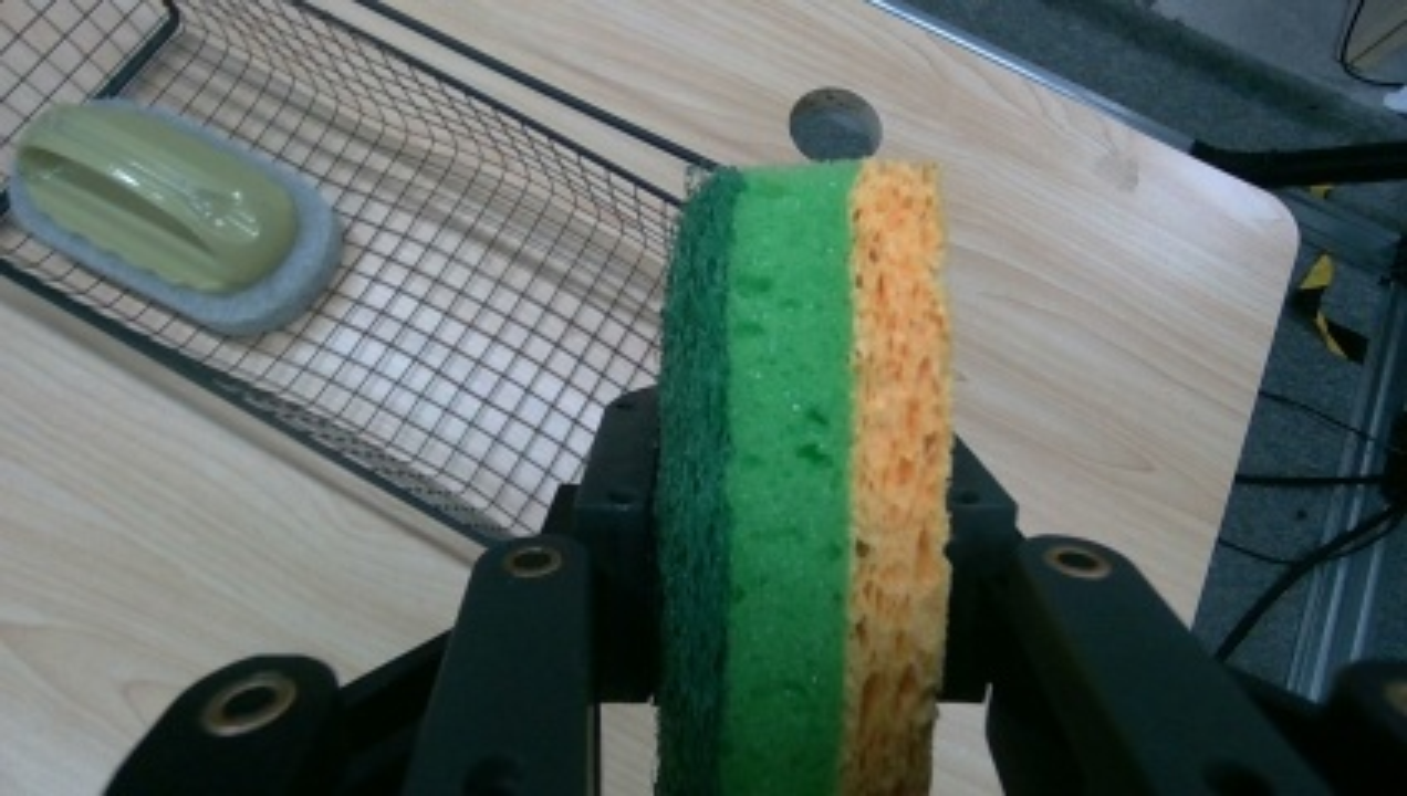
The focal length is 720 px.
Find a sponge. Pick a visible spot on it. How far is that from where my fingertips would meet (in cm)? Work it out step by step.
Where the fingertips would meet: at (759, 439), depth: about 11.2 cm
Sponge: at (187, 220), depth: about 29.2 cm
Ahead = object depth - fingertip depth = 29.2 - 11.2 = 18.0 cm
Right of the fingertips: about -21.8 cm
Down from the fingertips: about -7.9 cm
Distance = sqrt(ahead^2 + right^2 + down^2) = sqrt(18.0^2 + (-21.8)^2 + (-7.9)^2) = 29.4 cm
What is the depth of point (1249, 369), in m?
0.357
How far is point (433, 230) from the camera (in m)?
0.346
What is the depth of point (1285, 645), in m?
0.944
